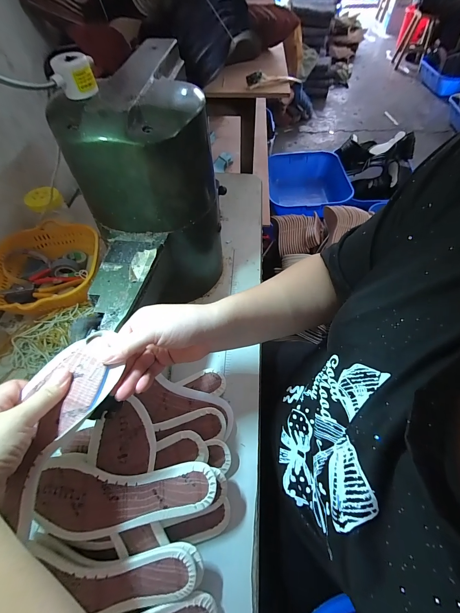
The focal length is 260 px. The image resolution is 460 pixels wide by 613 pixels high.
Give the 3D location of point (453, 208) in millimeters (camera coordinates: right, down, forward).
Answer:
(158, -69, 184)

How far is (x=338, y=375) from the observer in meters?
0.244

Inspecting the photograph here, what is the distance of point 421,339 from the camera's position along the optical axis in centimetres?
19.1

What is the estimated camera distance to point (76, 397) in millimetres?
257

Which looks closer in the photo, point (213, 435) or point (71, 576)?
point (71, 576)

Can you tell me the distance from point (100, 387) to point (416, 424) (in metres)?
0.262

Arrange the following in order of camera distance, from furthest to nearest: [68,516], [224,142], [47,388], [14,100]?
[224,142] > [14,100] > [68,516] > [47,388]

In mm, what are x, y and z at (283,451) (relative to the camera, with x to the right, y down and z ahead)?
(69, 186, 334)

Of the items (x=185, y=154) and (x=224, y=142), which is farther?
(x=224, y=142)

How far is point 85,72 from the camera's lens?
0.299 m

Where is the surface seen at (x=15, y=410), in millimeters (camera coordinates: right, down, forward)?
(-181, 88, 221)

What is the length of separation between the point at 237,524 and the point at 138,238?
1.373 ft

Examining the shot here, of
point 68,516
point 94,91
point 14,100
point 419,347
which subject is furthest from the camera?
point 14,100

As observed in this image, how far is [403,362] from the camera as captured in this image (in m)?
0.199

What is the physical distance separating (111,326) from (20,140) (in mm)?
564

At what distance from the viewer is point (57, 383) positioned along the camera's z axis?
0.838 ft

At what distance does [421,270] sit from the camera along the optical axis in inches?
7.63

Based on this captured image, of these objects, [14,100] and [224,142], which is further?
[224,142]

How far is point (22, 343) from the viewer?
17.95 inches

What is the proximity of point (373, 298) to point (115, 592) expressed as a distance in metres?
0.401

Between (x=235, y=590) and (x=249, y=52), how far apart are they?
110.3cm

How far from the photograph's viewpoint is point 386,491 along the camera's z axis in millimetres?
165

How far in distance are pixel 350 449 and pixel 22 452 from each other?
0.836 ft
